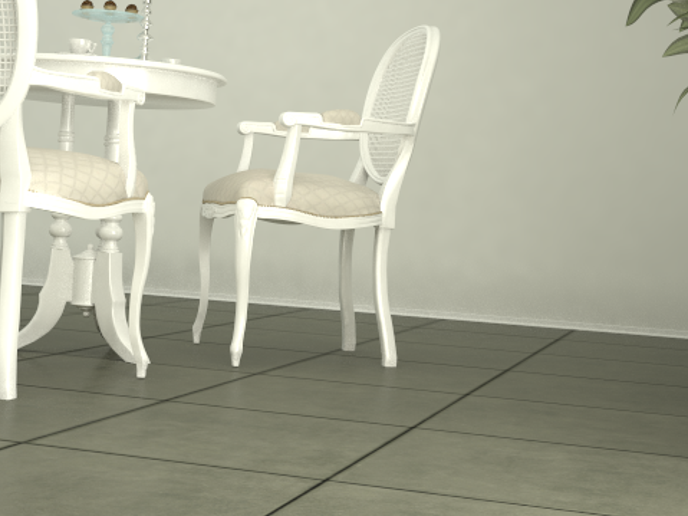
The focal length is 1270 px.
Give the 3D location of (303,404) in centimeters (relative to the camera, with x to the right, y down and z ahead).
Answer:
(-9, 34, 299)

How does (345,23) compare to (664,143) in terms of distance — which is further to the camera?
(345,23)

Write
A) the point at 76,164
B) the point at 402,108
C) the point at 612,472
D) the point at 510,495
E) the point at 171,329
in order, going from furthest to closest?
the point at 171,329, the point at 402,108, the point at 76,164, the point at 612,472, the point at 510,495

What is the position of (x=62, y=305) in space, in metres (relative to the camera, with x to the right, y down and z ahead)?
(-0.81, 0.14, 3.67)

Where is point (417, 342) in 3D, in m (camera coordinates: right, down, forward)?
(0.26, 0.30, 4.59)

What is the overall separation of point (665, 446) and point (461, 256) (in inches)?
120

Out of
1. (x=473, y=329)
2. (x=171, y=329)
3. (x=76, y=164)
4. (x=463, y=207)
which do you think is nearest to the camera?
(x=76, y=164)

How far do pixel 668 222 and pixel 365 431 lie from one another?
315cm

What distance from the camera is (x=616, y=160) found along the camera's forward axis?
553 centimetres

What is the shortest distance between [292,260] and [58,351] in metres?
2.34

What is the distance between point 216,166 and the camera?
607cm

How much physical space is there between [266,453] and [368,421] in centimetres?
47

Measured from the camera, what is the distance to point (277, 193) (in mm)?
3615

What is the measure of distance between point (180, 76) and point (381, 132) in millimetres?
626

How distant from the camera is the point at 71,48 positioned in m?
3.43

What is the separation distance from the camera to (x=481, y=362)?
13.3 ft

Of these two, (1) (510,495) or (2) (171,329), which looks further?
(2) (171,329)

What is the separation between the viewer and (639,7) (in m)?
3.20

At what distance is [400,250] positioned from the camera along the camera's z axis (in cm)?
582

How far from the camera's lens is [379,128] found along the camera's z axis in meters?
3.71

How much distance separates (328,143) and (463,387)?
2.64m

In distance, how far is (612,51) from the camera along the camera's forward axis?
18.1ft

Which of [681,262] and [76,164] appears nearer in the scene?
[76,164]
